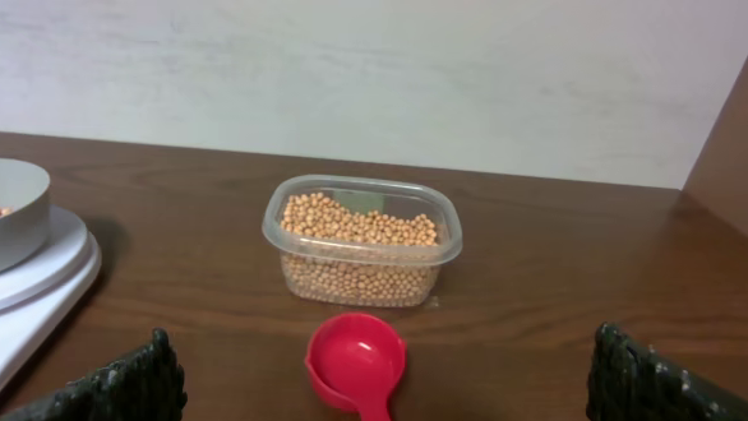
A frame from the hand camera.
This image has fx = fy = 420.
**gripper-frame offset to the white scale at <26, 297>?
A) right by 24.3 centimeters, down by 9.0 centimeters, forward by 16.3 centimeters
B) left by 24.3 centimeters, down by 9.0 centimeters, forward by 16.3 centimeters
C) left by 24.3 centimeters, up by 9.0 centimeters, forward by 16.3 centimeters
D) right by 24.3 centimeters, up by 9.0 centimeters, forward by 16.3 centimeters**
B) left by 24.3 centimeters, down by 9.0 centimeters, forward by 16.3 centimeters

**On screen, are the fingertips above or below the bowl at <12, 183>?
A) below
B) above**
A) below

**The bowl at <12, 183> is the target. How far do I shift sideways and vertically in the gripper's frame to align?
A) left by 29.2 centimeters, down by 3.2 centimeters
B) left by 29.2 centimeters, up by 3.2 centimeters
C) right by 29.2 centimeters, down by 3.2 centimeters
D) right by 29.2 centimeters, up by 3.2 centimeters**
A) left by 29.2 centimeters, down by 3.2 centimeters

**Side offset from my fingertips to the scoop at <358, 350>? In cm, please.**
left by 1.5 centimeters

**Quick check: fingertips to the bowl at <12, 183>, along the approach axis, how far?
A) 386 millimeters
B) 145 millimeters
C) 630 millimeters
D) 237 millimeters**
D) 237 millimeters

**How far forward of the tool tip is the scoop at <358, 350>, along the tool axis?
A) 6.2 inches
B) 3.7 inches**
A) 6.2 inches

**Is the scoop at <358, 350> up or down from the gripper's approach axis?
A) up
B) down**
B) down

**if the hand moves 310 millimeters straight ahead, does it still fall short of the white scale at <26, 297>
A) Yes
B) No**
B) No

